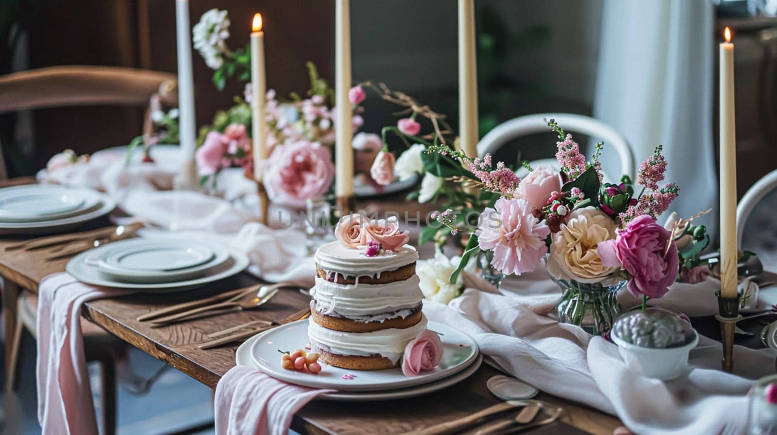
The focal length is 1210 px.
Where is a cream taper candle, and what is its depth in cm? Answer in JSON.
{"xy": [729, 173], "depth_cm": 134.8}
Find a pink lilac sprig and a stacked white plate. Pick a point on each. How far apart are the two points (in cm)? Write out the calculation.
Pink lilac sprig: pixel (484, 170), depth ≈ 141.4 cm
Stacked white plate: pixel (361, 380), depth ≈ 130.7 cm
Gap in the image plane ≈ 27.0 cm
Depth gap = 141.4 − 130.7 = 10.7 cm
Distance = √(gap in the image plane² + depth gap²) = √(27.0² + 10.7²) = 29.0 cm
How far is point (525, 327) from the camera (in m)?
1.451
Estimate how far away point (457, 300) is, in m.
1.531
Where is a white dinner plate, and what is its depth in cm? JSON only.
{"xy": [372, 394], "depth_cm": 129.0}
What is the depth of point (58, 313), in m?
1.666
